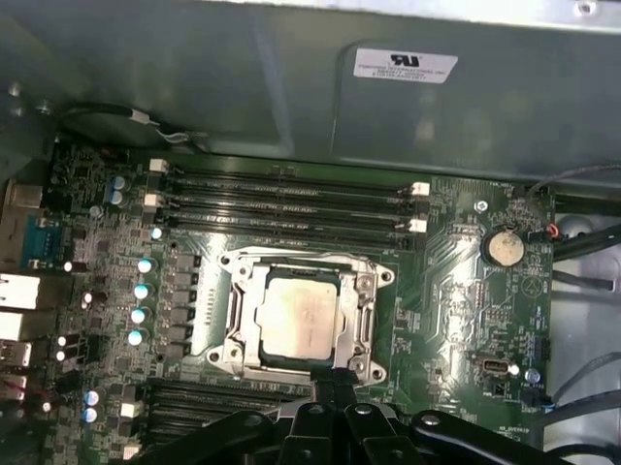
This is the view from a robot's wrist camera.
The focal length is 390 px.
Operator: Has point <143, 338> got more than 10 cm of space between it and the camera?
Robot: Yep
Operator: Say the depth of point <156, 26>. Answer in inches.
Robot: Approx. 4.5 in
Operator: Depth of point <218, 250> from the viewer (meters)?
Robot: Approx. 0.228 m
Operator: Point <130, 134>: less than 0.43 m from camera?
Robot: Yep
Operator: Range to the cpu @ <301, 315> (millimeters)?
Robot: Approx. 215 mm
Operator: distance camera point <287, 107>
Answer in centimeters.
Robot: Approx. 16.1 cm
